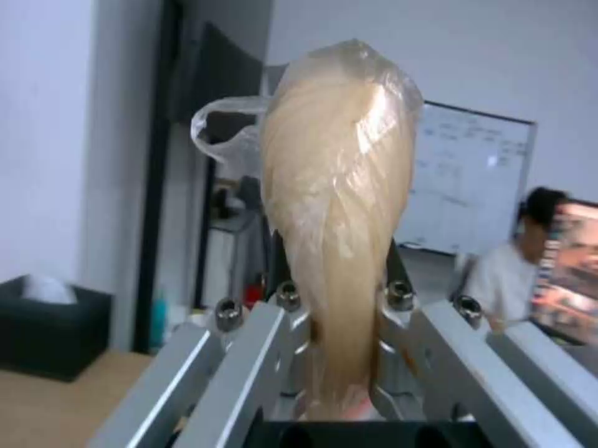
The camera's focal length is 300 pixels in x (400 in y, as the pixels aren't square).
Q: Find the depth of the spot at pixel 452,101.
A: around 2.71 metres
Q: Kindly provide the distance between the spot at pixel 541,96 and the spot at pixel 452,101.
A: around 0.81 metres
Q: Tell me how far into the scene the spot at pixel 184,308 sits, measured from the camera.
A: around 1.28 metres
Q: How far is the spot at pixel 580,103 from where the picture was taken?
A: around 2.74 metres
